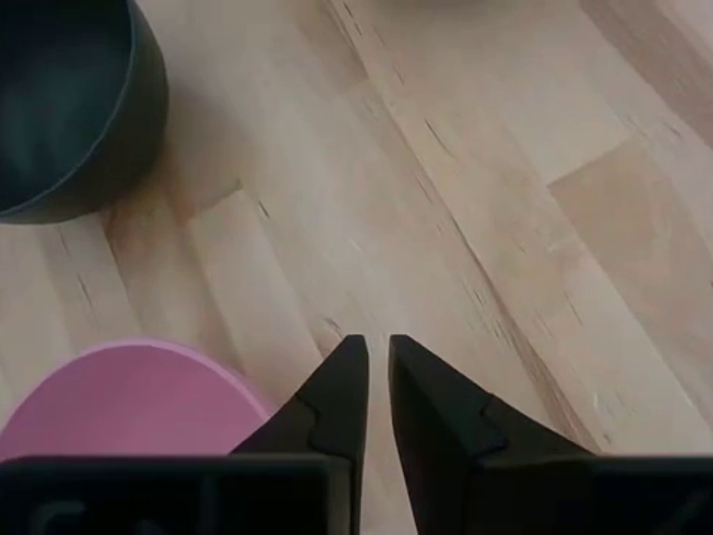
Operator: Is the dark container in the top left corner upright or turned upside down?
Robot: It is upright, with its open side facing up.
Operator: How far away from the viewer does the surface at [602, 213] sit? Give it in cm. Number only.
Robot: 22.8
Operator: Can you tell me whether the pink bowl at [119, 409] or the surface at [354, 146] is closer to the camera?
Robot: pink bowl at [119, 409]
Operator: How far away does the surface at [152, 49] sit from the point where this was shot? Give it in cm. Number only.
Robot: 23.5
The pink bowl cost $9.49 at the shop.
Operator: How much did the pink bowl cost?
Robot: The pink bowl cost $9.49.
Operator: How far away from the viewer does the surface at [645, 250] sit? Give it in cm. Number only.
Robot: 22.1
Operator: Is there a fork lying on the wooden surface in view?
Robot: No, there is no fork in view.
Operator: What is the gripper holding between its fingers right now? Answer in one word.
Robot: Nothing
